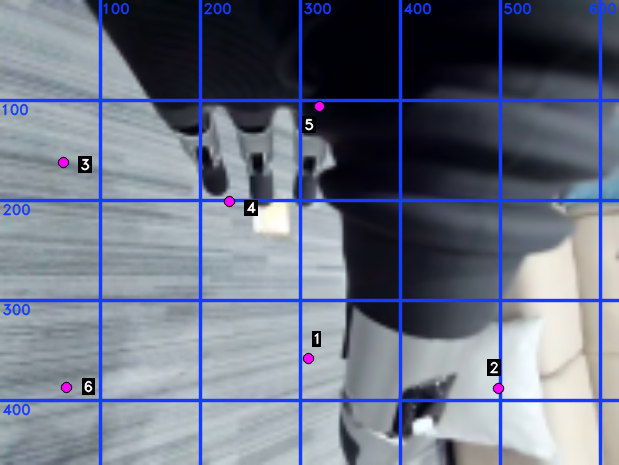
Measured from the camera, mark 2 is 84.1cm away.
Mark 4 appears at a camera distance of 66.2cm.
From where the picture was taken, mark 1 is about 76.1cm away.
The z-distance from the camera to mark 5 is 6.4cm.
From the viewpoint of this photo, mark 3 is 47.7cm away.
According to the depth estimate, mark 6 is 44.2cm from the camera.
